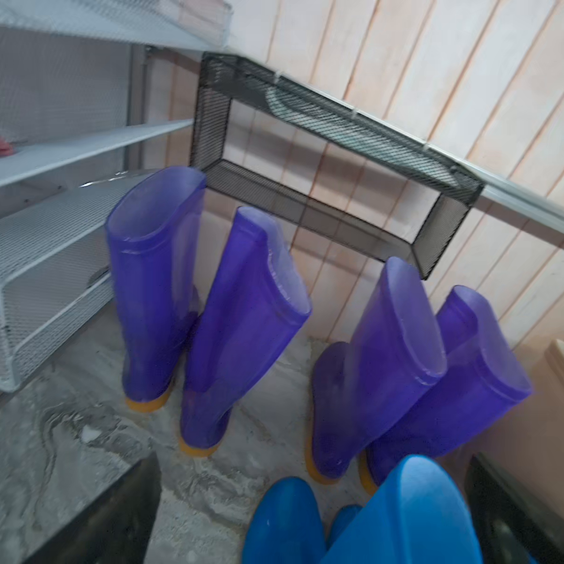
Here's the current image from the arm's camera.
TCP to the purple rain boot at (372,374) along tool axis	18.1 cm
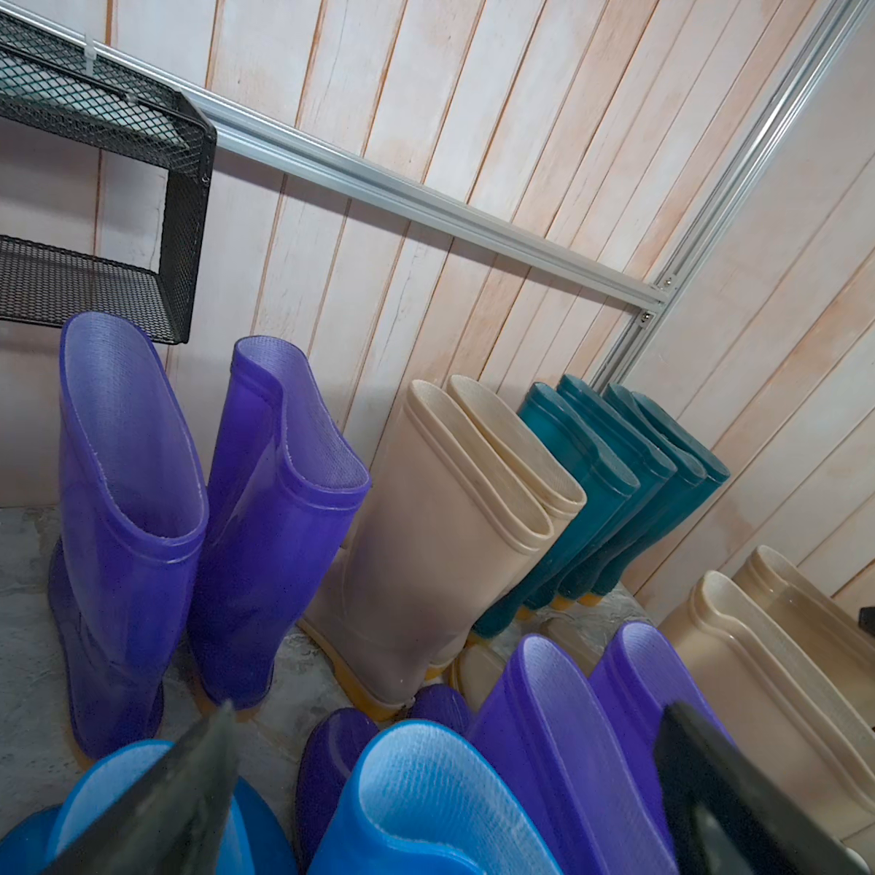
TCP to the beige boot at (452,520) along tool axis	22.9 cm
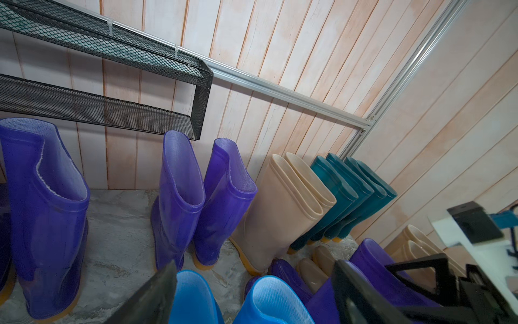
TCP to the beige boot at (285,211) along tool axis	22.1 cm
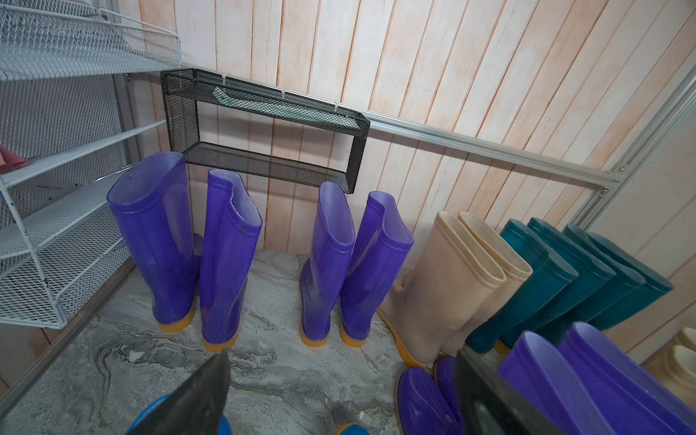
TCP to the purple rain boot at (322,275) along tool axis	23.2 cm
